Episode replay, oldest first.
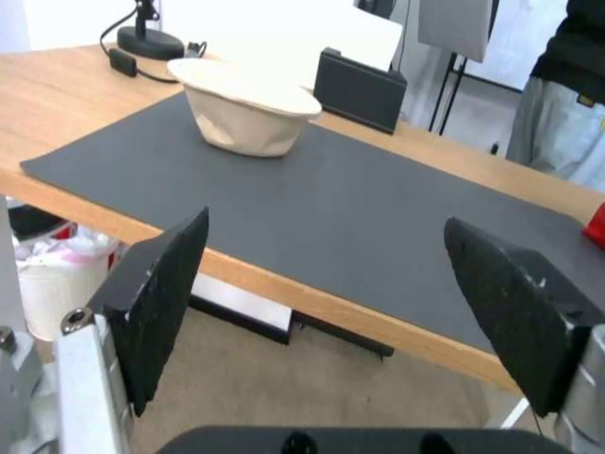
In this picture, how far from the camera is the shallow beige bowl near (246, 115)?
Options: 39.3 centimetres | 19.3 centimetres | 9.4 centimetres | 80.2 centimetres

39.3 centimetres

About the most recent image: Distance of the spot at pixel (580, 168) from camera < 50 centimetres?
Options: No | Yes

No

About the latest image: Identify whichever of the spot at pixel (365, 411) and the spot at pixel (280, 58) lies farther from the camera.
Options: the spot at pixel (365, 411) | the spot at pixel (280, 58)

the spot at pixel (365, 411)

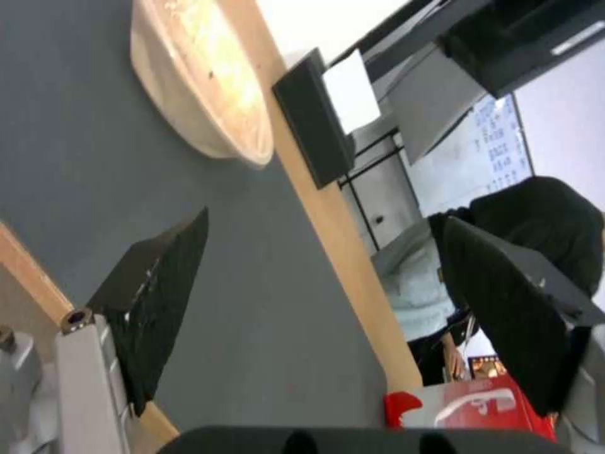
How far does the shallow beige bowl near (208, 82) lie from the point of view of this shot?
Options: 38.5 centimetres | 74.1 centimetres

38.5 centimetres

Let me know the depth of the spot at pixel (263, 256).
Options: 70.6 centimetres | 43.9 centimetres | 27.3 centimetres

43.9 centimetres

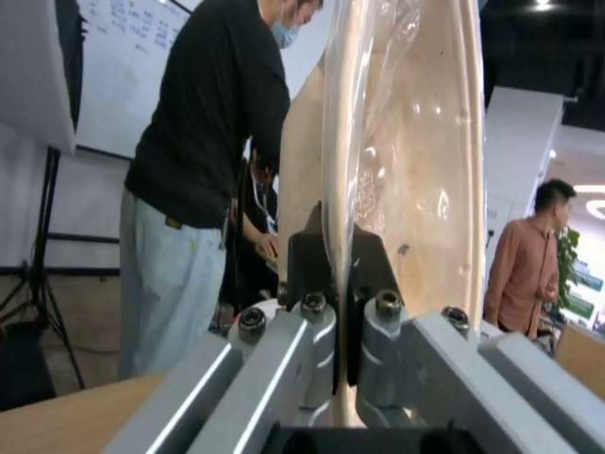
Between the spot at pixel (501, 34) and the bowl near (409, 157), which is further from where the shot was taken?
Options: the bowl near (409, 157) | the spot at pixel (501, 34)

the spot at pixel (501, 34)

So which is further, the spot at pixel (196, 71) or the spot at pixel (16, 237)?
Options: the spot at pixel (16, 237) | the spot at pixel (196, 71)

the spot at pixel (16, 237)

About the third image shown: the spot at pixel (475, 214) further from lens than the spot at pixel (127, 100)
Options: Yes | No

No

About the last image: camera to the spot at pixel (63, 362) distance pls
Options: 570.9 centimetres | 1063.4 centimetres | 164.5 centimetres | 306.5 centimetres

164.5 centimetres

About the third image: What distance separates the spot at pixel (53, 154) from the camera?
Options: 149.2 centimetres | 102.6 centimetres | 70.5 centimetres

149.2 centimetres

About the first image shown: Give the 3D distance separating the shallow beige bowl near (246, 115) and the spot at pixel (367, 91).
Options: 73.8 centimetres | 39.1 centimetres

39.1 centimetres

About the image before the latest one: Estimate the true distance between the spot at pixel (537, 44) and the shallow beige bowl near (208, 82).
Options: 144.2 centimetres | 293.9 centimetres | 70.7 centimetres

70.7 centimetres

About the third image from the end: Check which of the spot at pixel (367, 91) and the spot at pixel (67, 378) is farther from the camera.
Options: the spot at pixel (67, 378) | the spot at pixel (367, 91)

the spot at pixel (367, 91)

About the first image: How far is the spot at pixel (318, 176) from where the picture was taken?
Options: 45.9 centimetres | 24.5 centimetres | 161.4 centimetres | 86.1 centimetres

45.9 centimetres

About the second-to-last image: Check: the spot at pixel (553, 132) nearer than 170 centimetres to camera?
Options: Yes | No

No

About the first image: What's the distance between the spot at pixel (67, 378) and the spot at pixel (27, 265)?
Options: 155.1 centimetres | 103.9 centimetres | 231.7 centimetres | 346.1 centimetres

103.9 centimetres

